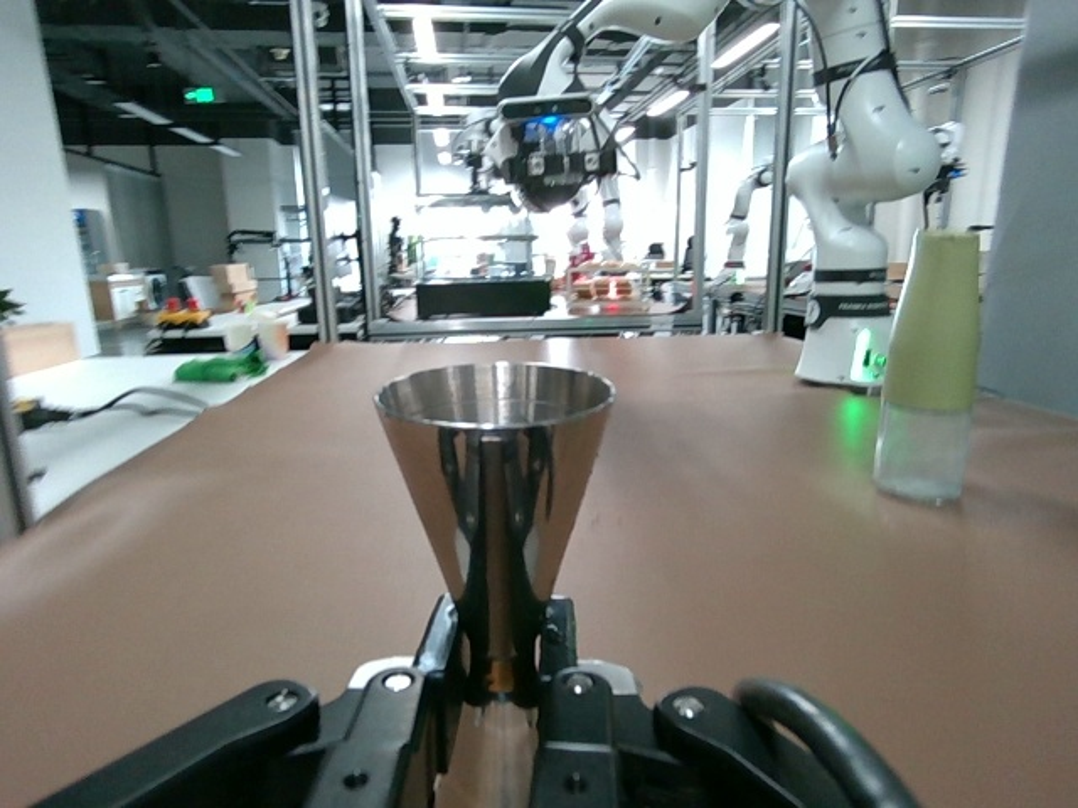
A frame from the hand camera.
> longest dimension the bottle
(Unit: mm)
231
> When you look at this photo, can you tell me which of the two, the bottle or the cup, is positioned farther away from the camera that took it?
bottle
